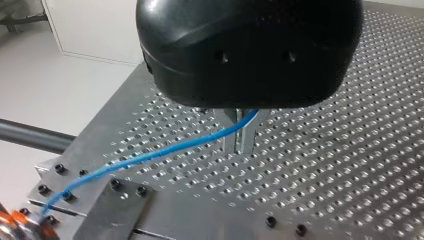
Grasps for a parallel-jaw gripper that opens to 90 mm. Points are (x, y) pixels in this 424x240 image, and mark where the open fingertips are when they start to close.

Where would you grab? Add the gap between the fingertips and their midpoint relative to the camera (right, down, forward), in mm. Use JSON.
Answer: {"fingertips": [[50, 194], [69, 208]], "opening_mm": 28, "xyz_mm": [-159, 77, 314]}

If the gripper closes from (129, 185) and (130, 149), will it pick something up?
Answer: Yes

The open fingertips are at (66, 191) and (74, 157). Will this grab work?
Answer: No

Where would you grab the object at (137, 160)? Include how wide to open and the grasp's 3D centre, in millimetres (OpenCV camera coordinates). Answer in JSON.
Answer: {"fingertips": [[146, 172], [148, 151]], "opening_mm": 33, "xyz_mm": [-79, 41, 356]}

